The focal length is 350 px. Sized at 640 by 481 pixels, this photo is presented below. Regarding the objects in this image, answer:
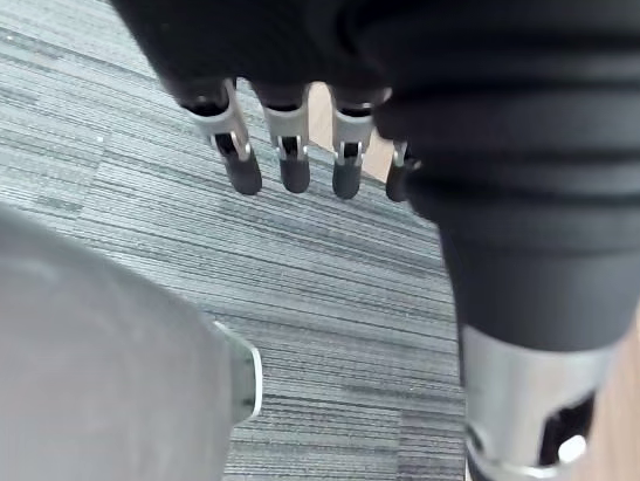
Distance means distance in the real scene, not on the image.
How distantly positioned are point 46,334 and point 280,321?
41.8 centimetres

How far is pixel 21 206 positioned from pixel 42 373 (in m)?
0.467

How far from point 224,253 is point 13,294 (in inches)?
16.58

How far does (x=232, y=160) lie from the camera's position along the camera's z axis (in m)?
0.164

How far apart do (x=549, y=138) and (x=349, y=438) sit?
0.505 metres

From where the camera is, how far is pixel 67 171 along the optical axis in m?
0.459

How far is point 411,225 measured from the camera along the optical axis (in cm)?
59.4

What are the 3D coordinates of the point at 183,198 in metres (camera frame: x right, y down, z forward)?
(-0.182, -0.055, 0.492)

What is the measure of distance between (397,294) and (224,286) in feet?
0.854

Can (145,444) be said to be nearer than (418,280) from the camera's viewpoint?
Yes

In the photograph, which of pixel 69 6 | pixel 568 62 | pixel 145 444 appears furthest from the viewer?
pixel 69 6

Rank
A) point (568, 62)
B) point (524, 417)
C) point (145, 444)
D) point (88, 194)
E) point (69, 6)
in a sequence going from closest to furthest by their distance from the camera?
point (568, 62) < point (524, 417) < point (145, 444) < point (88, 194) < point (69, 6)

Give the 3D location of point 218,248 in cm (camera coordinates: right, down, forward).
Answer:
(-13.6, 1.2, 48.5)

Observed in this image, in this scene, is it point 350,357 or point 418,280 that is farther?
point 418,280

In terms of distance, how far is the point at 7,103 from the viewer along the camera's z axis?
1.522ft

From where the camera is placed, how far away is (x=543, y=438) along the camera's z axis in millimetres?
59

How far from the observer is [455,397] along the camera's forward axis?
20.71 inches

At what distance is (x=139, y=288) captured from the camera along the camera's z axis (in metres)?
0.100

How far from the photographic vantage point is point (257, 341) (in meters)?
0.463

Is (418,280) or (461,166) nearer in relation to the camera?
(461,166)

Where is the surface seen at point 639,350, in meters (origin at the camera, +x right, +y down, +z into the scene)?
(0.567, 0.195, 0.578)

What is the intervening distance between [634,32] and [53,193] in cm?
53.9

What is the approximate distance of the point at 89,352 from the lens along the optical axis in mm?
78
